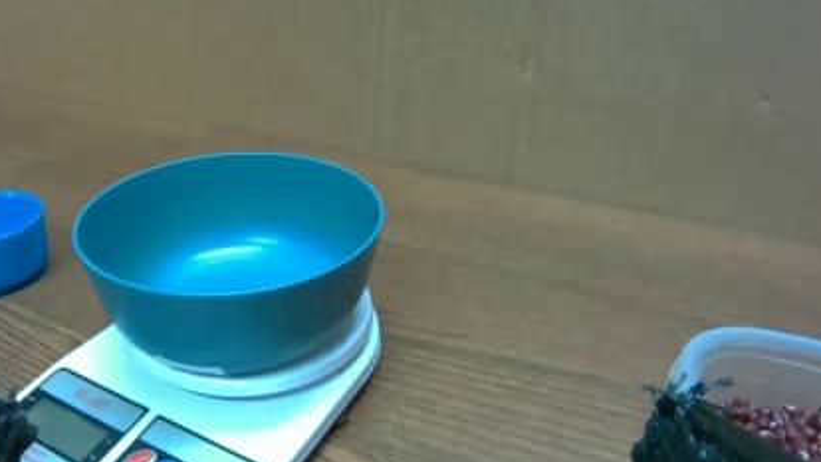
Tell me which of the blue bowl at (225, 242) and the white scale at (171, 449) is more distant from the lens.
the blue bowl

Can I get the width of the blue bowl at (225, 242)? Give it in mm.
152mm

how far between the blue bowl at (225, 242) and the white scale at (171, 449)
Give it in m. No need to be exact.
0.15m

